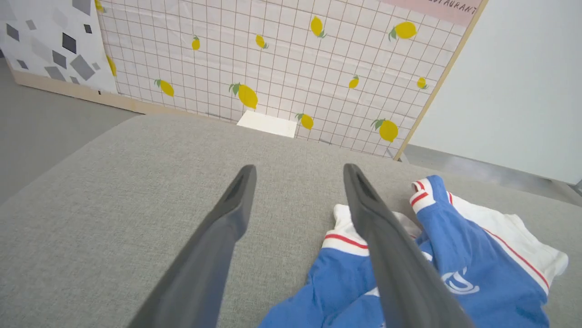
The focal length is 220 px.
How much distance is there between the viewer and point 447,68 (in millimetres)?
740

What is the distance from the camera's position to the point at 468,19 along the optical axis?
653 millimetres

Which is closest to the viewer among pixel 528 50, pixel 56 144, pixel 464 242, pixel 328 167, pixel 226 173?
pixel 464 242

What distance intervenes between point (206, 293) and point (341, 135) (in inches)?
35.95

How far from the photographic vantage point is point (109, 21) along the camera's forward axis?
2.502ft

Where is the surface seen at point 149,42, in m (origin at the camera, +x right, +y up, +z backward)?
(-0.519, 0.412, -0.795)

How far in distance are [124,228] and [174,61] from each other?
2.607 feet

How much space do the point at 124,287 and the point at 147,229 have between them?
0.054 meters

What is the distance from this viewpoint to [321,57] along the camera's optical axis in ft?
2.507

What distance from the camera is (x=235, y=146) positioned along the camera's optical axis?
35.5 centimetres

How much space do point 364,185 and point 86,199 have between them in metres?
0.293

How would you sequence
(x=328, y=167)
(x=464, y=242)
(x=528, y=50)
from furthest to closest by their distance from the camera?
(x=528, y=50) → (x=328, y=167) → (x=464, y=242)

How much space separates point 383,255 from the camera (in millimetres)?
65

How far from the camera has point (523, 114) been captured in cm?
97.5

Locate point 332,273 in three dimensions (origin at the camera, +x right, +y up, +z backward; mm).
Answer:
(39, -110, -203)

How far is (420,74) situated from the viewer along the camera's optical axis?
76.3cm

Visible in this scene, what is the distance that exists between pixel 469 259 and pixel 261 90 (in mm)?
789

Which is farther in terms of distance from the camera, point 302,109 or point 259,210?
point 302,109

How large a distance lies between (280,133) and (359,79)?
1.129ft

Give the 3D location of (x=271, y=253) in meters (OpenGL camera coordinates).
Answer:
(-0.019, -0.098, -0.218)

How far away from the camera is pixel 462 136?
107.0cm

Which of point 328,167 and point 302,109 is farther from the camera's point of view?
point 302,109

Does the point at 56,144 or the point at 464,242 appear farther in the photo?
the point at 56,144
